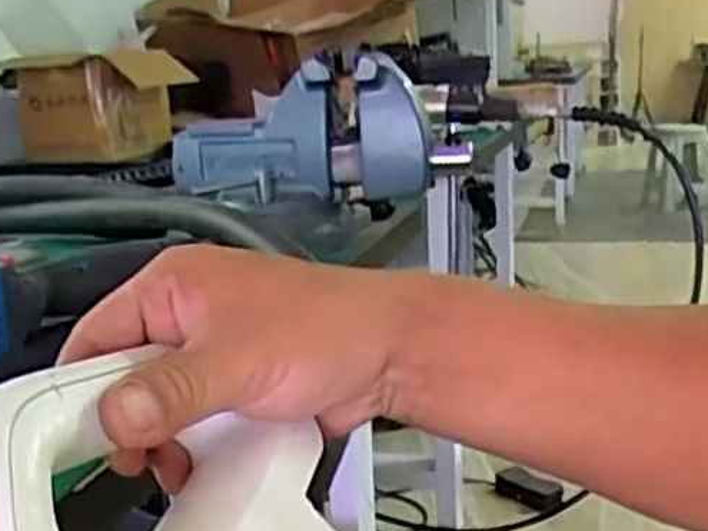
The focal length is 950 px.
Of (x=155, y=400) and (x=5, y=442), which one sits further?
(x=155, y=400)

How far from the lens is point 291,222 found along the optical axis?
0.990m

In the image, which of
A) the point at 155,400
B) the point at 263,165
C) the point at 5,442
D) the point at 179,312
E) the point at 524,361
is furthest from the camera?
the point at 263,165

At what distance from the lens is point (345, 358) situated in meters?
0.327

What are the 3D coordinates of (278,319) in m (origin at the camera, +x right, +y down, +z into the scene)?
(-0.026, 0.018, 0.322)

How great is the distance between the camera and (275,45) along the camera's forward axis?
227.9cm

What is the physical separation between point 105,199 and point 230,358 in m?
0.730

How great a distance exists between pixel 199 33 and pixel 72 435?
1.989 meters

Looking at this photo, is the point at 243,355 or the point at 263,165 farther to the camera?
the point at 263,165

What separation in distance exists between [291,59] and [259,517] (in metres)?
2.205

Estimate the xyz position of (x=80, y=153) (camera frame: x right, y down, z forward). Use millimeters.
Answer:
(-516, -211, 1798)

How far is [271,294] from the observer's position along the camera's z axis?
12.97 inches

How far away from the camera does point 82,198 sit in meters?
1.025

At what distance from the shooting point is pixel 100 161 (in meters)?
1.795

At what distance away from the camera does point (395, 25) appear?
100.18 inches

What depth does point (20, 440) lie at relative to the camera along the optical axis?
255 mm

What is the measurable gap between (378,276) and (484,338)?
0.150 ft

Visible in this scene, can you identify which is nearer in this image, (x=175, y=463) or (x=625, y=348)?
(x=175, y=463)

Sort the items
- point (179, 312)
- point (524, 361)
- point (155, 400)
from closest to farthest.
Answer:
1. point (155, 400)
2. point (179, 312)
3. point (524, 361)

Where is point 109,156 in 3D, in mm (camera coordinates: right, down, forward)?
(-457, -203, 1777)

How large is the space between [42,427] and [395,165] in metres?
0.794

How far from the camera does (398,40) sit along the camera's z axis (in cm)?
261.7

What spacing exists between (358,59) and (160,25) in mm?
1199
